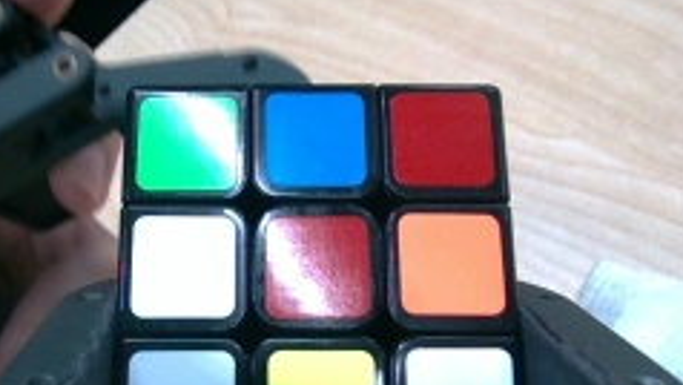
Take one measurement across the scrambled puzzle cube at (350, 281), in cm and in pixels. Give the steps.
Actual span ~ 5.4 cm
Endpoints: (121, 281), (515, 281)
Apparent span = 515 - 121 = 394 px
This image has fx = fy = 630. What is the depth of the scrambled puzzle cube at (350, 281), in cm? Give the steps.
Depth = focal length * actual span / apparent span = 630 * 5.4 / 394 = 8.6 cm
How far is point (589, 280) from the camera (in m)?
0.196
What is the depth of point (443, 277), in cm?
8.6
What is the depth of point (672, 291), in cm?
18.3
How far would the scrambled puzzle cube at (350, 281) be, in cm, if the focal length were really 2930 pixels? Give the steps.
Depth = focal length * actual span / apparent span = 2930 * 5.4 / 394 = 40.2 cm
